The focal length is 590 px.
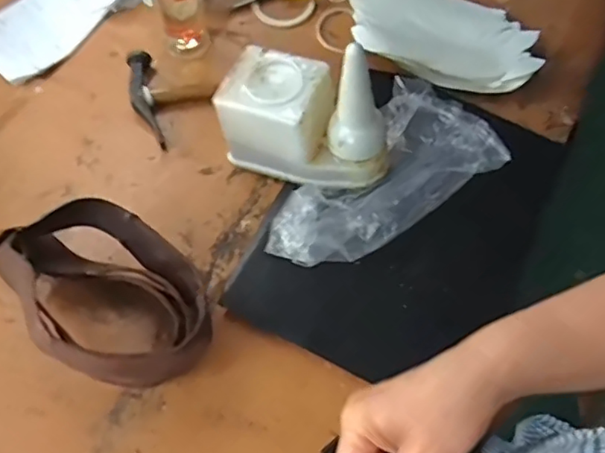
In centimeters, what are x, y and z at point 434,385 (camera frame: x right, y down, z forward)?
(7.8, 9.4, 34.9)

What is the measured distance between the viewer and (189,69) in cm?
84.6

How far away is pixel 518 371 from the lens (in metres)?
0.352

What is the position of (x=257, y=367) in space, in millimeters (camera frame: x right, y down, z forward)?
(-51, 160, 666)

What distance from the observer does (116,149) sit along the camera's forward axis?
77.4cm

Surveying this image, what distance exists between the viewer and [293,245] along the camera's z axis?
68.8 centimetres

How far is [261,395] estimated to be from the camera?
0.657m

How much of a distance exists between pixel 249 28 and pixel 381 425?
685 mm

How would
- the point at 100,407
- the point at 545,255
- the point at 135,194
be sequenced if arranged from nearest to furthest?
the point at 100,407, the point at 135,194, the point at 545,255

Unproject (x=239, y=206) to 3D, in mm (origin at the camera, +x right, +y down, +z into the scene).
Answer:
(-81, -25, 757)

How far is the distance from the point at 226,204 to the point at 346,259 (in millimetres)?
175

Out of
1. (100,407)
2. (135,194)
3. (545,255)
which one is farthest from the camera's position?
(545,255)

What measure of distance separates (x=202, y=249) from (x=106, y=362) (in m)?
0.205

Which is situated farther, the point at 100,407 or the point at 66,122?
the point at 66,122

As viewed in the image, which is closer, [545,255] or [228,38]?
[228,38]

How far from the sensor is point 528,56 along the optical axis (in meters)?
0.832

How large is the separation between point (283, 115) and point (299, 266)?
178 mm

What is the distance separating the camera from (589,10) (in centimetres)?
100.3

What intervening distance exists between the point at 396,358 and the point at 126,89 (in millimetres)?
511

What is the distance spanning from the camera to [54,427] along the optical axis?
63.4 centimetres

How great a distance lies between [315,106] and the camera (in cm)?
68.2

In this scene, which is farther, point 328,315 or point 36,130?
point 36,130

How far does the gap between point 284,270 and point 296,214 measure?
0.068m
